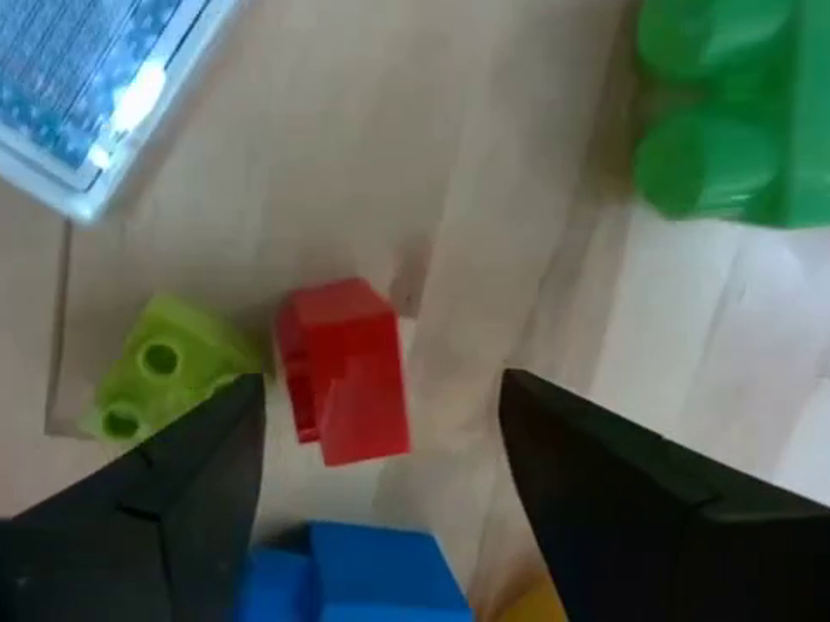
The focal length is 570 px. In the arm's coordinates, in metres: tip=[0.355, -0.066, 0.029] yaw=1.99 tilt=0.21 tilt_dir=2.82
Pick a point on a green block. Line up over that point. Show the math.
Green block: pixel (756, 152)
Going straight down, the gripper lands at: (385, 389)
Gap right in the picture ≈ 0.083 m
Gap up in the picture ≈ 0.049 m
Picture right, in the arm's axes = (cos(yaw), sin(yaw)) = (cos(1.99), sin(1.99)) = (-0.407, 0.913)
Picture up, in the arm's axes = (-sin(yaw), cos(yaw)) = (-0.913, -0.407)
Move = gap right × picture right + gap up × picture up = 0.083 × (-0.407, 0.913) + 0.049 × (-0.913, -0.407) = (-0.079, 0.056) m
New position = tip + move = (0.355, -0.066) + (-0.079, 0.056) = (0.276, -0.010) m
Length of the move = √((-0.079)² + 0.056²) = 0.097 m
Lined up already (within 0.02 m)? 0.097 ≥ 0.02, so no
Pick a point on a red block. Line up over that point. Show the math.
Red block: pixel (338, 320)
Going straight down, the gripper lands at: (385, 389)
Gap right in the picture ≈ -0.010 m
Gap up in the picture ≈ 0.014 m
Picture right, in the arm's axes = (cos(yaw), sin(yaw)) = (cos(1.99), sin(1.99)) = (-0.407, 0.913)
Picture up, in the arm's axes = (-sin(yaw), cos(yaw)) = (-0.913, -0.407)
Move = gap right × picture right + gap up × picture up = -0.010 × (-0.407, 0.913) + 0.014 × (-0.913, -0.407) = (-0.009, -0.015) m
New position = tip + move = (0.355, -0.066) + (-0.009, -0.015) = (0.346, -0.081) m
Length of the move = √((-0.009)² + (-0.015)²) = 0.017 m
Lined up already (within 0.02 m)? 0.017 < 0.02, so yes
